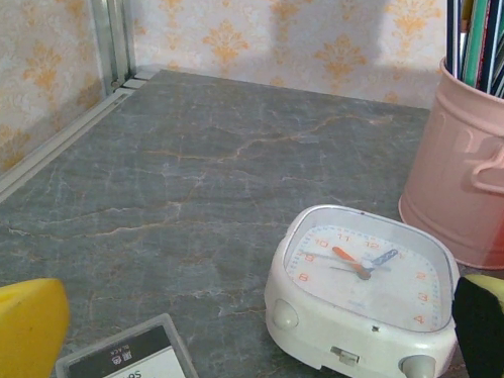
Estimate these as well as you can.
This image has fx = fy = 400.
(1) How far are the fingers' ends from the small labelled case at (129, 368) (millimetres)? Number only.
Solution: 124
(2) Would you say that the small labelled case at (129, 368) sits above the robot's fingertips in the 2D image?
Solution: no
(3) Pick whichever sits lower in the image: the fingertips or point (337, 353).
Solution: point (337, 353)
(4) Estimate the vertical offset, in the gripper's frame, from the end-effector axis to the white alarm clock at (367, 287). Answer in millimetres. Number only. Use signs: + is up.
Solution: -75
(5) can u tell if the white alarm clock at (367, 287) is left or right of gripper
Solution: right
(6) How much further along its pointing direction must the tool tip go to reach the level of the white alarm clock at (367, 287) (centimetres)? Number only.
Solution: 8.0
